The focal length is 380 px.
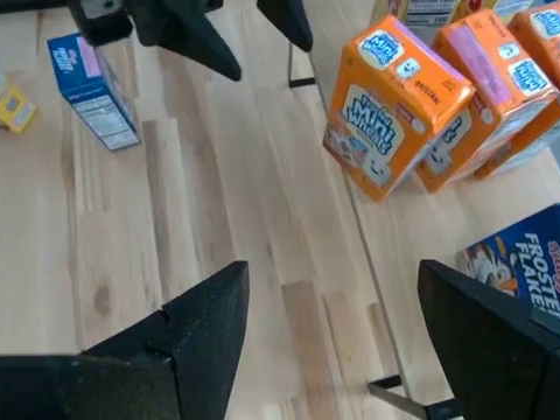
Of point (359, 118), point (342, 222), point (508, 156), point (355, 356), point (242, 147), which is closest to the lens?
point (359, 118)

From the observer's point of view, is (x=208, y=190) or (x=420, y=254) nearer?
(x=420, y=254)

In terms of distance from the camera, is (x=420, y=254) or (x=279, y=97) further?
(x=279, y=97)

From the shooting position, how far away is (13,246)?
0.453m

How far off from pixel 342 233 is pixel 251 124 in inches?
7.54

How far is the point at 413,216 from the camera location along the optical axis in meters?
0.314

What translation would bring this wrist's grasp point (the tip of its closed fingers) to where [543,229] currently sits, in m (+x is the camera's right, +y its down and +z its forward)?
(0.130, -0.008, 0.093)

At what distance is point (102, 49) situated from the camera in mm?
551

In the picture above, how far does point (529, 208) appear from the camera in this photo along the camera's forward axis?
0.317 m

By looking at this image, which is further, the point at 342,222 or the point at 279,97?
the point at 279,97

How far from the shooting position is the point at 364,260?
451 millimetres

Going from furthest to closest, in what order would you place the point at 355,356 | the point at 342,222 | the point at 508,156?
the point at 342,222 → the point at 355,356 → the point at 508,156

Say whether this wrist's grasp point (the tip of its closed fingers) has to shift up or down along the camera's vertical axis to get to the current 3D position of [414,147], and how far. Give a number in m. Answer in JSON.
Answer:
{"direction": "up", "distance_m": 0.057}

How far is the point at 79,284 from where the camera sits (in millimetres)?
439

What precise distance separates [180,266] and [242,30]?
0.359 metres

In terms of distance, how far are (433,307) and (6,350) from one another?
0.475 meters

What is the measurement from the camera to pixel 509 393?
65 millimetres

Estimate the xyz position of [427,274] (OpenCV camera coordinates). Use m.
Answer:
(0.039, 0.017, 0.097)

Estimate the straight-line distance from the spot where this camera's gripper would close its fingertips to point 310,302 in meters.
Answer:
0.338

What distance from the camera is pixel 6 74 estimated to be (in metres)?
0.534

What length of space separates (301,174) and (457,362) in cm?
41.5

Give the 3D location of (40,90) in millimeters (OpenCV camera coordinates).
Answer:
(-322, -161, 526)

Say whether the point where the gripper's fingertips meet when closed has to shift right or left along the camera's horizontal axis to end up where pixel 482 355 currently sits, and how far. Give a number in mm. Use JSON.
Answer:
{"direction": "right", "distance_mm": 23}

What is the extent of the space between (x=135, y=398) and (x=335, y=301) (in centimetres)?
40.2

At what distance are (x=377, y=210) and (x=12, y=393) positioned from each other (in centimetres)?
29.9

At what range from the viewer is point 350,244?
0.458 meters

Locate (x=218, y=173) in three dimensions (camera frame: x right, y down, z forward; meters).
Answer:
(-0.077, -0.047, 0.488)
